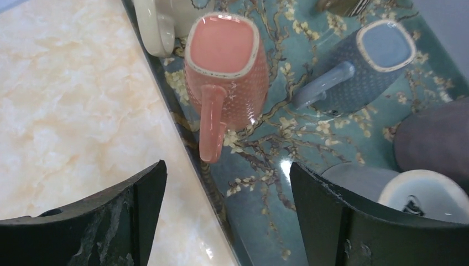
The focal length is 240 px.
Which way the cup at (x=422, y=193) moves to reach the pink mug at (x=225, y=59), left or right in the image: left.
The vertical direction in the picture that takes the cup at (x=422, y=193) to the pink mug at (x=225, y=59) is up.
